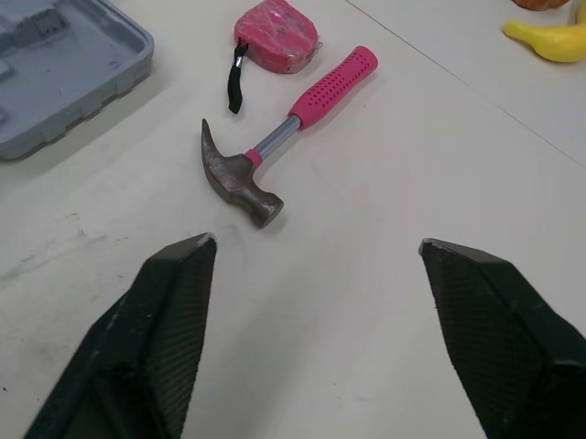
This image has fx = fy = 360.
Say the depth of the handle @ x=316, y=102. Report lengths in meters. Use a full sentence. From where the picture was taken, the handle @ x=316, y=102 is about 0.255 m away.
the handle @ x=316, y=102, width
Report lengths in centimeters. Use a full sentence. The handle @ x=316, y=102 measures 2.0 cm across.
